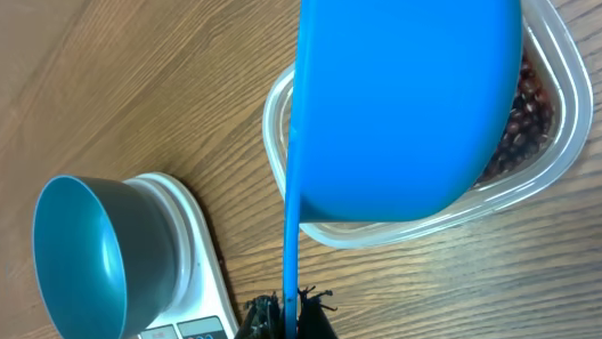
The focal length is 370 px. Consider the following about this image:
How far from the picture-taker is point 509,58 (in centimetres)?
8.3

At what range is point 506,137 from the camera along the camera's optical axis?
0.182 meters

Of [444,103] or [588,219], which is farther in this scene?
[588,219]

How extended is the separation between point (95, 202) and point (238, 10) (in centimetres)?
24.4

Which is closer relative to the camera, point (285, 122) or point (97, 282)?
point (285, 122)

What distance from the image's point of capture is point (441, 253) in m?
0.251

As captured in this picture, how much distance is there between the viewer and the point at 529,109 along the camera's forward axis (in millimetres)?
174

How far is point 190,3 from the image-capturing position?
1.219ft

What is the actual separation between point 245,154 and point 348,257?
5.18 inches

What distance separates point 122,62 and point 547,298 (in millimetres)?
470

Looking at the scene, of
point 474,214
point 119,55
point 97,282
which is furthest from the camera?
point 119,55

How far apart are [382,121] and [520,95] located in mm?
135

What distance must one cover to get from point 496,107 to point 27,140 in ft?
2.347

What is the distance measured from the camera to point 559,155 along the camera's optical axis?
6.16 inches

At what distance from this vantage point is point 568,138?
15.4 centimetres

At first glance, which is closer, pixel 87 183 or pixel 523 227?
pixel 523 227

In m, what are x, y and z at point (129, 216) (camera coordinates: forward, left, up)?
(0.306, 0.144, -0.039)

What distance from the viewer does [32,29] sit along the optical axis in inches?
19.85

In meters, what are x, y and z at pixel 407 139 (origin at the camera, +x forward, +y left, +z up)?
(0.081, -0.023, 0.006)

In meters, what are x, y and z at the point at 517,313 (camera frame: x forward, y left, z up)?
(0.228, -0.135, -0.090)

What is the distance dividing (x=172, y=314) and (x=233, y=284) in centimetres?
8.0

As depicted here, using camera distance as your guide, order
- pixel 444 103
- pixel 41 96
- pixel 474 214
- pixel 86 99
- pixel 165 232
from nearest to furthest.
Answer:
pixel 444 103 < pixel 474 214 < pixel 165 232 < pixel 86 99 < pixel 41 96

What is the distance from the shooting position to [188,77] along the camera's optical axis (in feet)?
1.240
